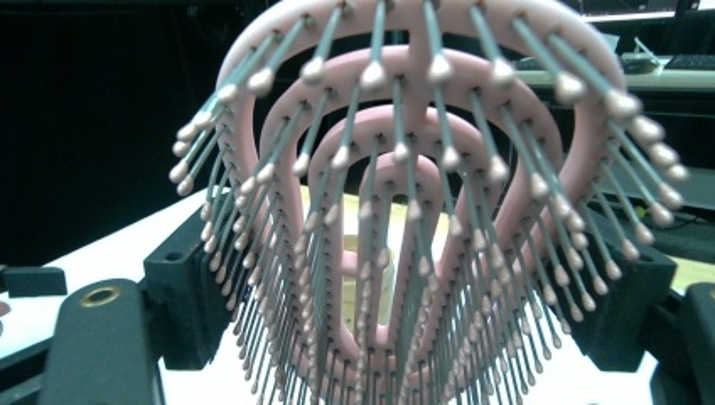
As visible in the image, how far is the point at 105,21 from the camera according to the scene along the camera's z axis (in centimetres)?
102.4

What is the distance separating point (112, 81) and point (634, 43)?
1723 mm

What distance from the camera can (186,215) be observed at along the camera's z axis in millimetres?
558

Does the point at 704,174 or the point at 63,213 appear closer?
the point at 63,213

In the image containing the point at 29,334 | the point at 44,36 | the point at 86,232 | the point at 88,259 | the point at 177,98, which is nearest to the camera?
the point at 29,334

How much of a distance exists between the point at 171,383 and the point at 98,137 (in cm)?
105.5

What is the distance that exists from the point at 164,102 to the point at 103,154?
27.6 cm

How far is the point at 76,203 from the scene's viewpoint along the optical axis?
105.6 centimetres

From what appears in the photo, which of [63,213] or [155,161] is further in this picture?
[155,161]

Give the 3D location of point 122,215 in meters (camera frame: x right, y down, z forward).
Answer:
(-0.770, 0.043, 1.195)

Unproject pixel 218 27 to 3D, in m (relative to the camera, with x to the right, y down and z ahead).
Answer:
(-0.517, -0.651, 1.361)

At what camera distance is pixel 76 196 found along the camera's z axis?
105.2 cm

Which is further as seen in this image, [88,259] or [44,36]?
[44,36]

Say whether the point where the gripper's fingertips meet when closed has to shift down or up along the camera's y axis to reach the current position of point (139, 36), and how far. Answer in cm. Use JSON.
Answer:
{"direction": "up", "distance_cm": 51.9}

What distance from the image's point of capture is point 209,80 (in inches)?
55.32

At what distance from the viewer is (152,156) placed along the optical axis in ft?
4.124

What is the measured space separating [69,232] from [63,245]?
4.1 cm

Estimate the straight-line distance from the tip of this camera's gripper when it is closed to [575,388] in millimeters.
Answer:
254

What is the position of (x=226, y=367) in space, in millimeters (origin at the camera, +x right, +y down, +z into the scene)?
(-109, 138, 306)

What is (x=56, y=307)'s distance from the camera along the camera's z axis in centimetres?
38.4

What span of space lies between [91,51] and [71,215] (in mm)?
466

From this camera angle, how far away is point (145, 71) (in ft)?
3.859

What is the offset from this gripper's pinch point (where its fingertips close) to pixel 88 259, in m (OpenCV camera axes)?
(-0.352, 0.066, 0.353)

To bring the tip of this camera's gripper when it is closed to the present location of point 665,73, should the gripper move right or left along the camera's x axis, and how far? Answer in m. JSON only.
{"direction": "right", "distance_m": 0.876}

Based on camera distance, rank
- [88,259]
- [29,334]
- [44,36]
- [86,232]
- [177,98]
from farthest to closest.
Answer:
[177,98]
[86,232]
[44,36]
[88,259]
[29,334]

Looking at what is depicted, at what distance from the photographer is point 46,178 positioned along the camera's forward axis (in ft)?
3.188

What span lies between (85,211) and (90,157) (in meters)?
0.162
